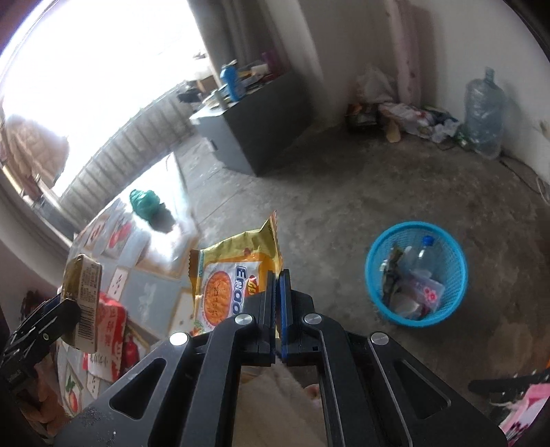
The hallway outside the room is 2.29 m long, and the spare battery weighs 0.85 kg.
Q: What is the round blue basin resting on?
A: It is on the floor.
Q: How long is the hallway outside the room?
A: The hallway outside the room is 2.29 m long.
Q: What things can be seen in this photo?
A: A snack packet, a table, a green object, a dark grey cabinet, a blue basin, a large water bottle and a black gripper.
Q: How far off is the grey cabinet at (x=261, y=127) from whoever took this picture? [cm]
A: 98.2
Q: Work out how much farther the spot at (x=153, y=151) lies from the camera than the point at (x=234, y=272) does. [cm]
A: 176.1
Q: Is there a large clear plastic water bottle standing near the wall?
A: Yes, there is.
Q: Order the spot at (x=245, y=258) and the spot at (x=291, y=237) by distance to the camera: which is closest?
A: spot at (x=245, y=258)
